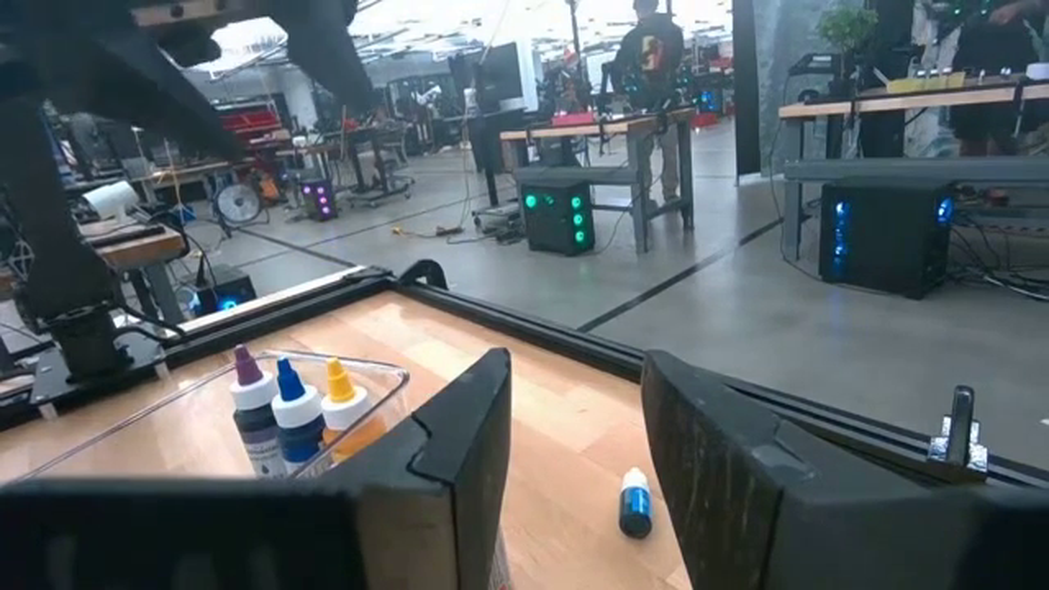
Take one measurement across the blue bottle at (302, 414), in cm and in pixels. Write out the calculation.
Actual span ≈ 2.8 cm
Edges: (275, 418), (322, 412)
Apparent span = √((322 − 275)² + (418 − 412)²) = 47 px
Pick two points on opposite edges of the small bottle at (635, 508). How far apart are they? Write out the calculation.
Actual span ≈ 4.4 cm
Edges: (635, 467), (635, 538)
Apparent span = 538 − 467 = 71 px
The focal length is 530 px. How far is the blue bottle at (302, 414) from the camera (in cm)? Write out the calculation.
Depth = focal length × actual span / apparent span = 530 × 2.8 / 47 = 31.6 cm
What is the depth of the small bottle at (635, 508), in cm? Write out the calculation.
Depth = focal length × actual span / apparent span = 530 × 4.4 / 71 = 32.8 cm
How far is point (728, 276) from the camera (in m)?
2.836
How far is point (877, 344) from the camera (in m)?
2.006
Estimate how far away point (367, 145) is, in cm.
524.2
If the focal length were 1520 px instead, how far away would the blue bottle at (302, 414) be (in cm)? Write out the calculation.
Depth = focal length × actual span / apparent span = 1520 × 2.8 / 47 = 90.6 cm
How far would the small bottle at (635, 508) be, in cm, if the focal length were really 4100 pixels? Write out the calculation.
Depth = focal length × actual span / apparent span = 4100 × 4.4 / 71 = 254.1 cm
